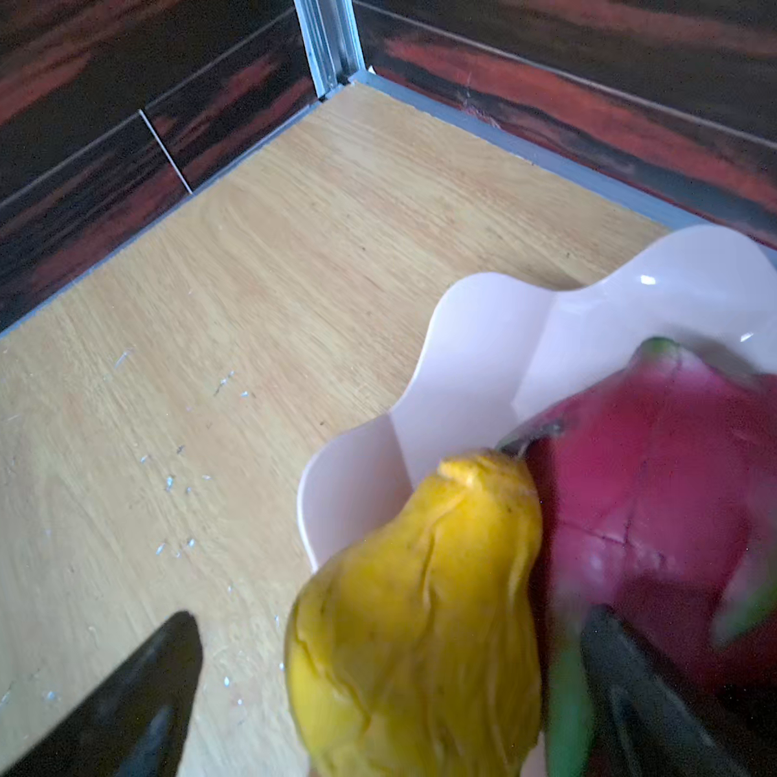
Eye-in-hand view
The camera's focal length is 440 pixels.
To be level with the dragon fruit, the gripper must still advance 21 mm.
For the fingers to line up with the dragon fruit, the hand should shift 76 mm right.
In the gripper's camera frame, the direction toward the dragon fruit is up.
